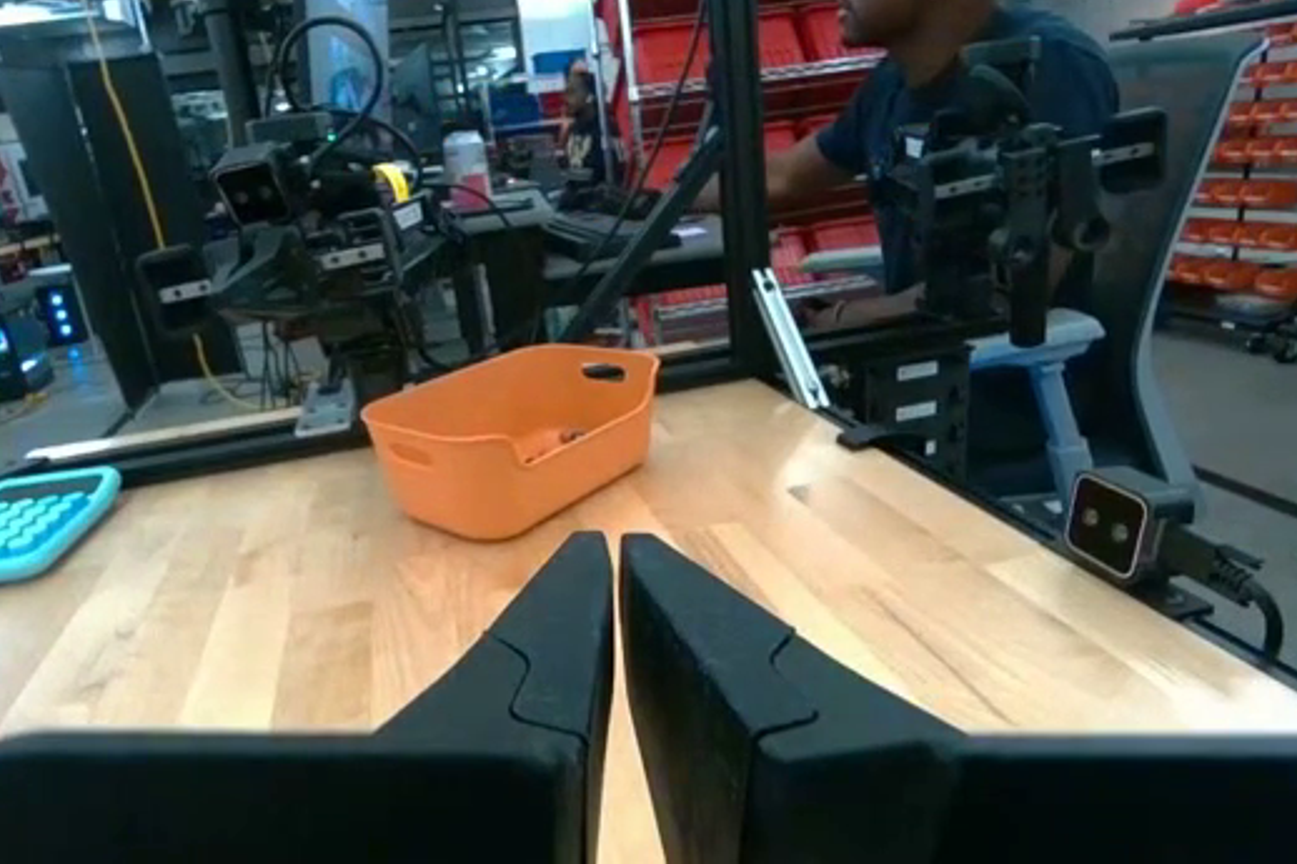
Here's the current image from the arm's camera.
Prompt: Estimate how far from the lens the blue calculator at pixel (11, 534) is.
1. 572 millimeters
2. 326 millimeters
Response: 1. 572 millimeters

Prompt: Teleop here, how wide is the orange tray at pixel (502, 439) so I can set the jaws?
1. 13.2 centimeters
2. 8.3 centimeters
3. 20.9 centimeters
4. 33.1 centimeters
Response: 3. 20.9 centimeters

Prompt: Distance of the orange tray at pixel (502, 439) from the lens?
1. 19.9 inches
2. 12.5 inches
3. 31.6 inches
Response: 1. 19.9 inches

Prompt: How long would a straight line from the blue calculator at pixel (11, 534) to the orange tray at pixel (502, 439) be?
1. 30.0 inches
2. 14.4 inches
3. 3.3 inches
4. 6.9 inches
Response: 2. 14.4 inches

